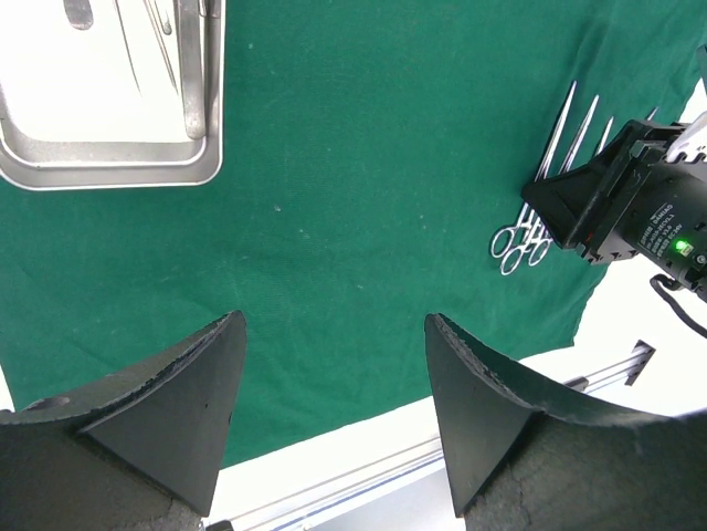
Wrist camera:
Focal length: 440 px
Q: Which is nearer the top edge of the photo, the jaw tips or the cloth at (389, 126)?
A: the cloth at (389, 126)
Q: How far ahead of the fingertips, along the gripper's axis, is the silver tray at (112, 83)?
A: 10.3 centimetres
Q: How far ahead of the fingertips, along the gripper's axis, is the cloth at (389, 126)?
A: 16.7 centimetres
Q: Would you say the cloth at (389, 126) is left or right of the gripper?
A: right
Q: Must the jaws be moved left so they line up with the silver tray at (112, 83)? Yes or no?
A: yes
